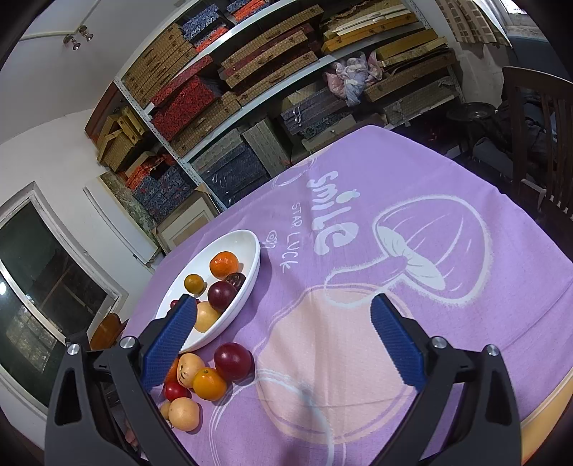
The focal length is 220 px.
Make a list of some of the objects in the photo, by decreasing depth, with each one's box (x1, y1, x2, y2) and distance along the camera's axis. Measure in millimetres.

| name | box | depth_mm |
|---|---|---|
| brown woven box | [102, 132, 134, 171] | 1276 |
| brown woven box | [171, 92, 241, 157] | 1117 |
| brown woven box | [238, 51, 318, 105] | 946 |
| red patterned box | [151, 55, 213, 107] | 935 |
| white oval bowl | [155, 230, 260, 353] | 390 |
| yellow round fruit | [184, 274, 204, 295] | 371 |
| orange fruit | [210, 251, 239, 280] | 333 |
| yellow round fruit | [194, 301, 221, 333] | 259 |
| yellow round fruit | [177, 353, 205, 388] | 215 |
| small red fruit | [214, 342, 252, 381] | 186 |
| orange fruit | [193, 367, 227, 401] | 178 |

